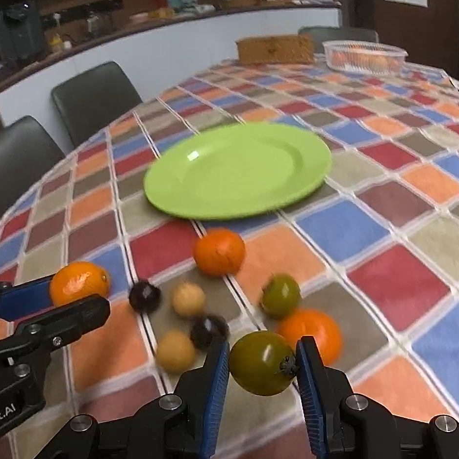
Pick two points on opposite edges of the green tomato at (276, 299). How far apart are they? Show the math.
Real size ≈ 3.1 cm
Opposite edges: (265, 314), (294, 279)
Apparent size = sqrt((294 - 265)^2 + (314 - 279)^2) = 45 px
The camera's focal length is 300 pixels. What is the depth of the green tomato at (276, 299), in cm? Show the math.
Distance from the camera = focal length * real size / apparent size = 300 * 3.1 / 45 = 20.7 cm
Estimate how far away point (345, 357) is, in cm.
18.5
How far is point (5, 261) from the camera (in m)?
0.30
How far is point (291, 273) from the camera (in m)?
0.24
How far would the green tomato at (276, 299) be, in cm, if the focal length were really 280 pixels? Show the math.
Distance from the camera = focal length * real size / apparent size = 280 * 3.1 / 45 = 19.3 cm
